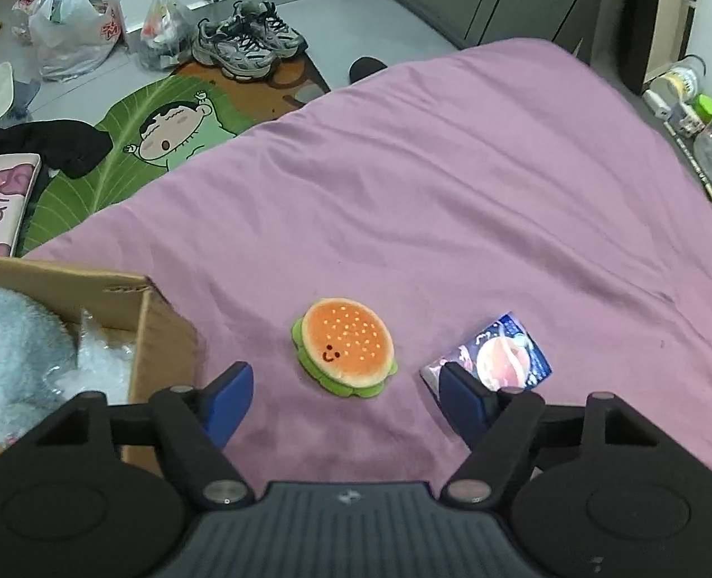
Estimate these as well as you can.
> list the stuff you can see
A toy burger, a small blue and pink pack, a cardboard box, a purple sheet, a green leaf-shaped mat, sneakers, plastic bags and some bottles.
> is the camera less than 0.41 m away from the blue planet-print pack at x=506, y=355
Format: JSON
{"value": true}
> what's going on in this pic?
A black gripper with blue pads is over a purple sheet with a few items on it, with a cluttered floor in the background.
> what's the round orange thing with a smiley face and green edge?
a toy burger
